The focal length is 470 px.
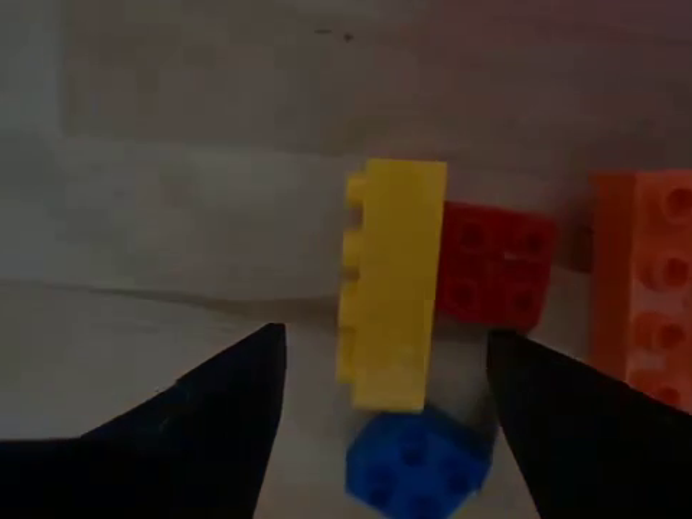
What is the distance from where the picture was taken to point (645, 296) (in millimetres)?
115

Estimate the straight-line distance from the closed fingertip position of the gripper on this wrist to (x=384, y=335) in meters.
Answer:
0.012

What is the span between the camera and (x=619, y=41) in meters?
0.135

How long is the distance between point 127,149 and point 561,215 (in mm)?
135

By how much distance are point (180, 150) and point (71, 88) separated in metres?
0.037

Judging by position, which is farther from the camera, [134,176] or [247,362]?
[134,176]

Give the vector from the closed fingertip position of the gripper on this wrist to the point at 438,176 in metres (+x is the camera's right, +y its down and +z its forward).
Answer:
(0.011, -0.039, 0.004)

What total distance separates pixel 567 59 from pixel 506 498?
14.6 cm

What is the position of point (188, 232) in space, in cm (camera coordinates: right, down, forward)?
(-5.0, -0.8, 14.8)

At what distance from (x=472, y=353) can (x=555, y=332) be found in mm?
28

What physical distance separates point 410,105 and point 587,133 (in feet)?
0.177

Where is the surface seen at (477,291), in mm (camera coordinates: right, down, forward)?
(36, 9, 130)

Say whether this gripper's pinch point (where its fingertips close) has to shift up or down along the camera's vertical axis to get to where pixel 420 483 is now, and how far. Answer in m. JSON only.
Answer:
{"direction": "down", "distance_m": 0.048}

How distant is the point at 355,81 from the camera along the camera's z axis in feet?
0.454

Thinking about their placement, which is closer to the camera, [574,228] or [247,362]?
[247,362]

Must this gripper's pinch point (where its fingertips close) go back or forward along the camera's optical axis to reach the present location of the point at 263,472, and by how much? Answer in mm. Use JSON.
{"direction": "back", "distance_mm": 21}

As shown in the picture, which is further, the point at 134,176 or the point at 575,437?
the point at 134,176

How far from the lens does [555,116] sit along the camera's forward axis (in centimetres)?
13.9

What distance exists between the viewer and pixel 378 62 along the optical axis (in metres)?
0.137

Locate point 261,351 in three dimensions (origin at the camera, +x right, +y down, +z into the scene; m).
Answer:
(-0.016, 0.017, 0.089)

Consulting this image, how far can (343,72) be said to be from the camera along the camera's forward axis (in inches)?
5.43

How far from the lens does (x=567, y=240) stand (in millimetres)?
146

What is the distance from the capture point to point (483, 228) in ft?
0.424

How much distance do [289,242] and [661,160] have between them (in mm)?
116

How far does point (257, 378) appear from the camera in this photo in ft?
0.265
